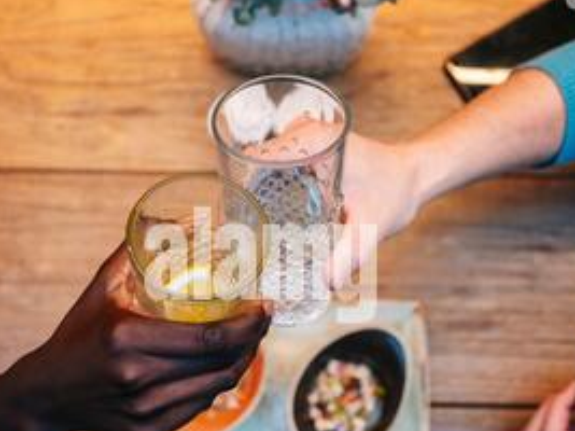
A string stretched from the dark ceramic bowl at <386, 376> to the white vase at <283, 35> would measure 0.30 meters.
